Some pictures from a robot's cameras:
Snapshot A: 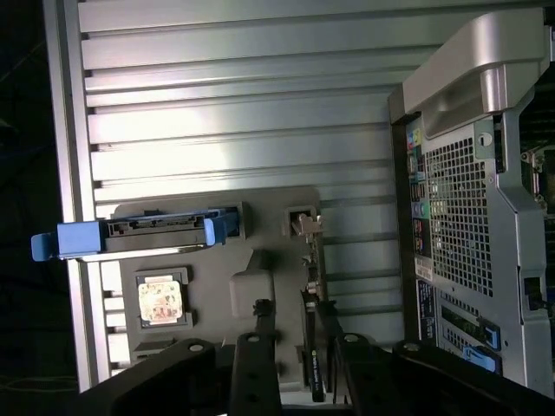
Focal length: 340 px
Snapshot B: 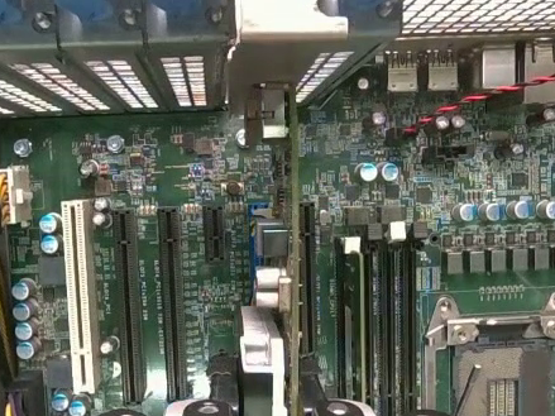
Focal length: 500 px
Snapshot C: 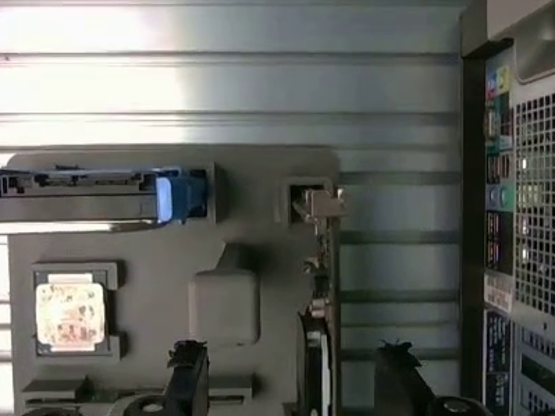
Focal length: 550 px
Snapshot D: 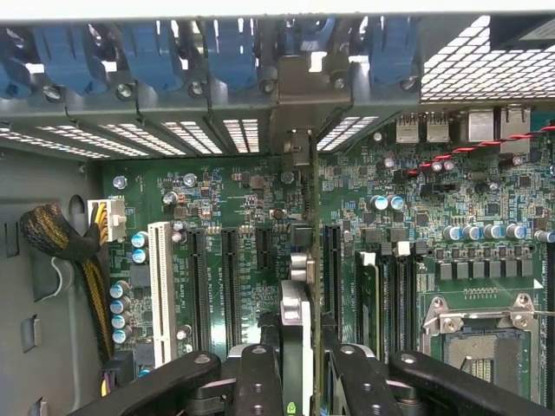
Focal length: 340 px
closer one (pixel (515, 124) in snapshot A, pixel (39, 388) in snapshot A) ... Pixel (515, 124) in snapshot A
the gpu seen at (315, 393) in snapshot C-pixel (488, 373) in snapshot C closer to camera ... The gpu seen at (315, 393) in snapshot C
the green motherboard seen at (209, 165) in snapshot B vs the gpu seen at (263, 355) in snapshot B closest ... The gpu
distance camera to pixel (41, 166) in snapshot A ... 119 cm
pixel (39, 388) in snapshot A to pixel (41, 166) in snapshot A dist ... 80 cm
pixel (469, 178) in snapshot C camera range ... 35 cm
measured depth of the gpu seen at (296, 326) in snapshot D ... 12 cm
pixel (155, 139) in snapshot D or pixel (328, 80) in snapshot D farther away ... Pixel (155, 139) in snapshot D
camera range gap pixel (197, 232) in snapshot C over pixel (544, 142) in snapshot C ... 8 cm
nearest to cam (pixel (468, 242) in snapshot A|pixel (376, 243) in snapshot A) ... Pixel (468, 242) in snapshot A
